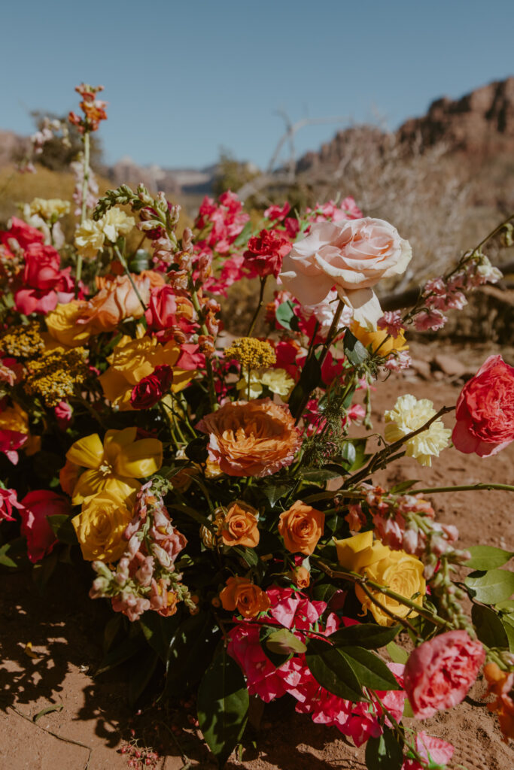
| the green leaf at (223, 705) distance to camera | 57.7 centimeters |
| depth reading for the cream carnation at (414, 421) | 59.9 centimeters |
| closest to lens, the pink garden rose at (345, 263) or the spot at pixel (213, 572) | the pink garden rose at (345, 263) |
| the spot at pixel (348, 650) distance to camera | 55.9 centimeters |
| the spot at pixel (123, 511) range from camera | 57.7 centimeters |
| distance camera to the spot at pixel (185, 626) | 64.0 centimeters |
